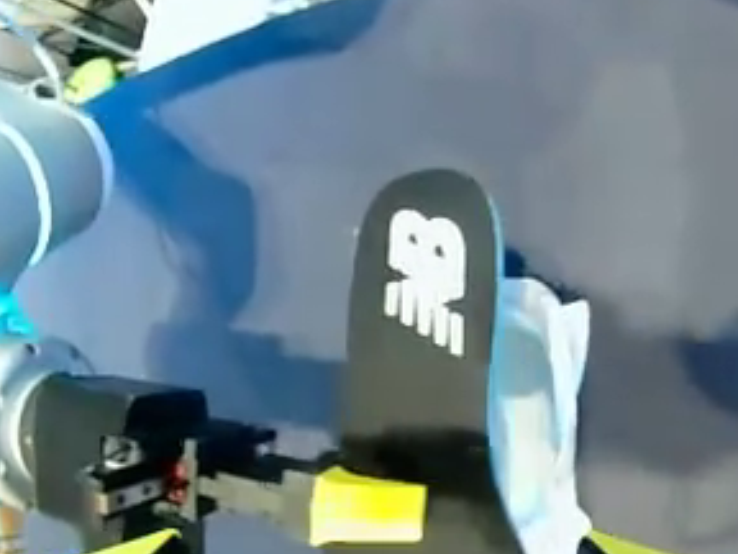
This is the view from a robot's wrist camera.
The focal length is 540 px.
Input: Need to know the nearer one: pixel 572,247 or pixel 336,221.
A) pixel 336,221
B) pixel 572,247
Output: B
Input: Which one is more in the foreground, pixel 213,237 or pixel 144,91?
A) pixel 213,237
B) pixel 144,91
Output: A
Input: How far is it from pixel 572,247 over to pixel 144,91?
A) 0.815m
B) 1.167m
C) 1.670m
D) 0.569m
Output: D
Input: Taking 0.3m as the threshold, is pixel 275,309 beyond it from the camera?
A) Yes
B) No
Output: A
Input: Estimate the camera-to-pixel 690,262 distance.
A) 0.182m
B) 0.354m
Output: B
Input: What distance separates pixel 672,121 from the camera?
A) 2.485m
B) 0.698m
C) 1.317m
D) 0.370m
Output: D
